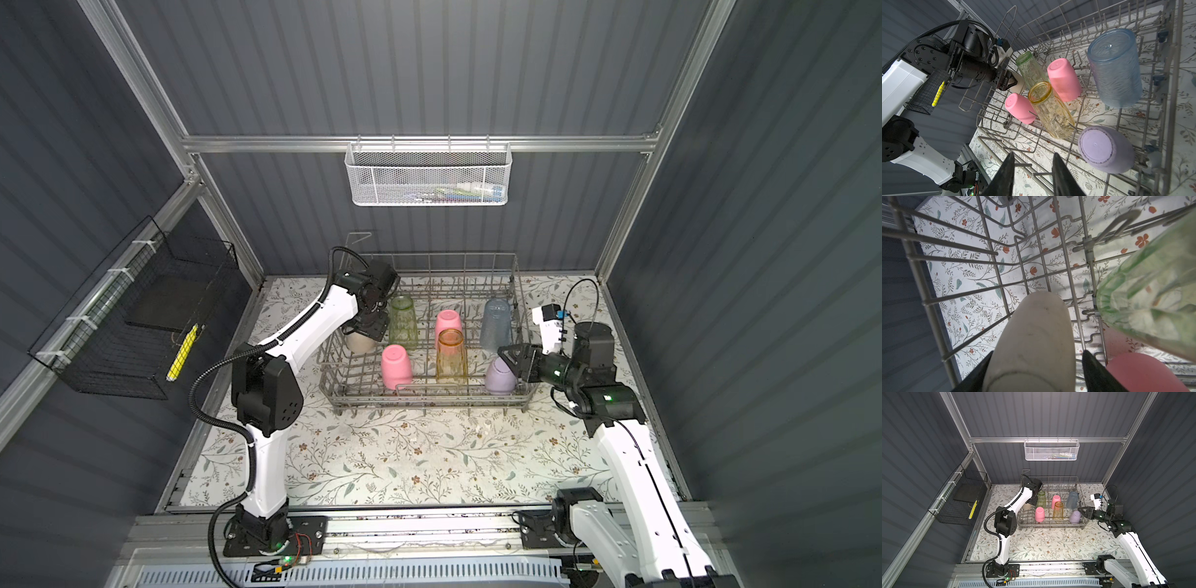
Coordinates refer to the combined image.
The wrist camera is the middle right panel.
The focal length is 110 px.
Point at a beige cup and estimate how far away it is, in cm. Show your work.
Pixel: (1035, 325)
Edge pixels: (998, 341), (1074, 341)
Size in the image = 1074 − 998 = 76 px
Actual size ≈ 6.0 cm
Distance = focal length × actual size / size in the image = 110 × 6.0 / 76 = 8.7 cm
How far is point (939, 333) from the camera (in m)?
0.081
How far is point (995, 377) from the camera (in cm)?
6.6
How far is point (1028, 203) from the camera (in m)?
0.200
